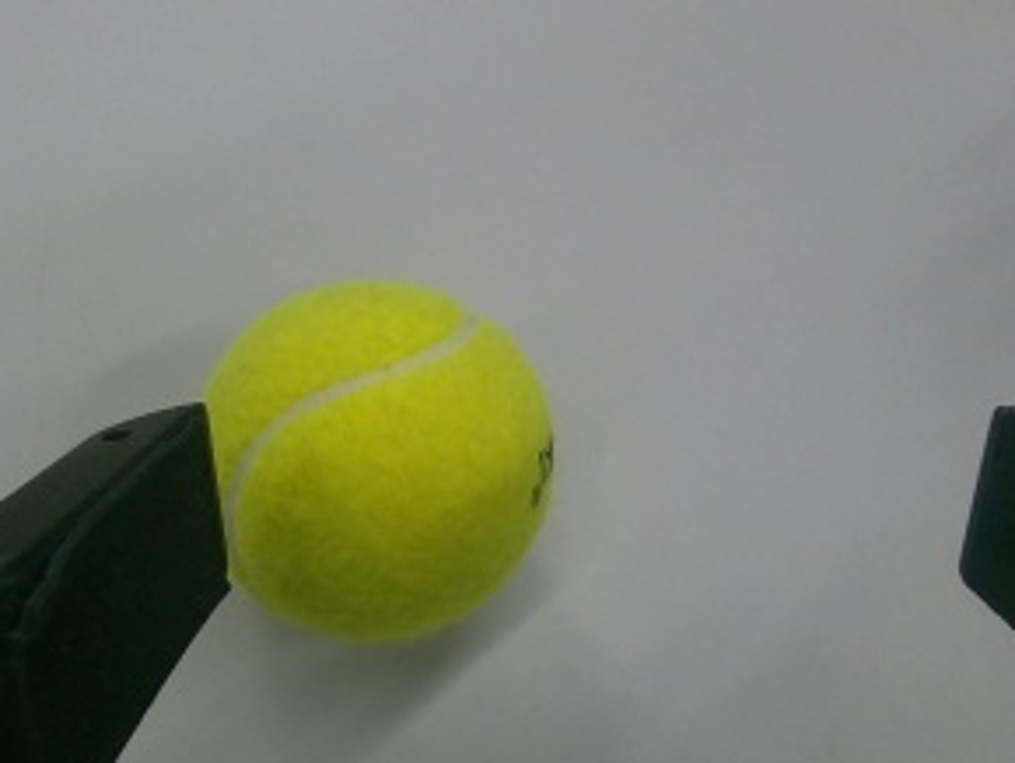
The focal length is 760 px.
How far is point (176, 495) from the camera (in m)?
0.081
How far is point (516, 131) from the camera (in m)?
0.238
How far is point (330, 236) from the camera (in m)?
0.206
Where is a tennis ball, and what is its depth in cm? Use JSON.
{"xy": [376, 460], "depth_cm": 11.4}
